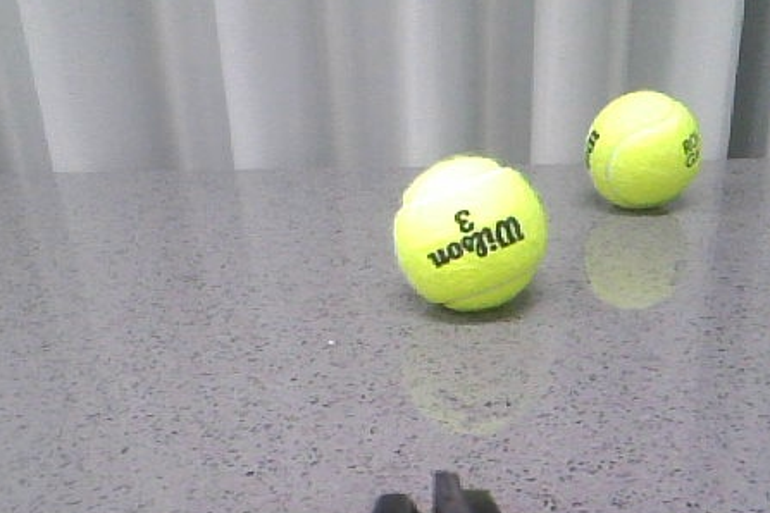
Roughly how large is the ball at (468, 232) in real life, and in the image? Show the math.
Physical size ≈ 6.7 cm
Opposite edges: (400, 206), (542, 261)
Apparent size = sqrt((542 - 400)^2 + (261 - 206)^2) = 152 px
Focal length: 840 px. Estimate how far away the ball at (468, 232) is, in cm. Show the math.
Depth = focal length * physical size / apparent size = 840 * 6.7 / 152 = 37.0 cm
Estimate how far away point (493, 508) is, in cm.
11.2
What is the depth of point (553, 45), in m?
0.612
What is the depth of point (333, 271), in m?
0.448
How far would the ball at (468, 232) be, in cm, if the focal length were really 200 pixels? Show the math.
Depth = focal length * physical size / apparent size = 200 * 6.7 / 152 = 8.8 cm
